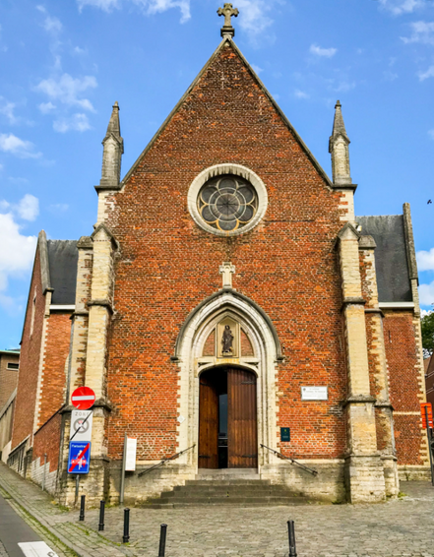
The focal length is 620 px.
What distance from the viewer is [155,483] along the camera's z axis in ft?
51.5

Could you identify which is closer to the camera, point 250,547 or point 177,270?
point 250,547

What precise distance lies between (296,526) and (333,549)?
228 cm

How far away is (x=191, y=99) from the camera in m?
19.3

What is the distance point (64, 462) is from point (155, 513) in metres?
3.34

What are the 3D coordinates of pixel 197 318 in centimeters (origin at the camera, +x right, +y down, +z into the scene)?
(-54, 110, 1714)

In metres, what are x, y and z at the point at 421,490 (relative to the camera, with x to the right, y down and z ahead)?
(5.86, 6.08, 17.80)

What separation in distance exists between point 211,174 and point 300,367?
6270mm

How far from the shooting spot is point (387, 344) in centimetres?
2528

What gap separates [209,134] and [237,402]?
26.3ft

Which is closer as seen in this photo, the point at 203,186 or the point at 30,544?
the point at 30,544

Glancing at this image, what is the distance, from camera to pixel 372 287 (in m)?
17.5

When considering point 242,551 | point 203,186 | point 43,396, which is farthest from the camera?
point 43,396

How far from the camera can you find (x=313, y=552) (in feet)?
28.1

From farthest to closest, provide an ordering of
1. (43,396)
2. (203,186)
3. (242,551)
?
(43,396)
(203,186)
(242,551)

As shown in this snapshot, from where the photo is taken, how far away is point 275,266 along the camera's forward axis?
17.5 meters

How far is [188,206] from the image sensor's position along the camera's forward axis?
18.2 meters

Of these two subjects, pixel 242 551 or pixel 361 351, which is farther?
pixel 361 351

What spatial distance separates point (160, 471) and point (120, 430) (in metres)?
1.51

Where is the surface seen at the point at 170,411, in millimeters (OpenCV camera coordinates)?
(-1215, 3503, 16358)

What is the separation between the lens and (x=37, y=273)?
30944 mm

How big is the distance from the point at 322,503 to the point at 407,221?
1666 centimetres

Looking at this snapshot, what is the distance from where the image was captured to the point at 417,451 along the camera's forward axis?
2377 cm
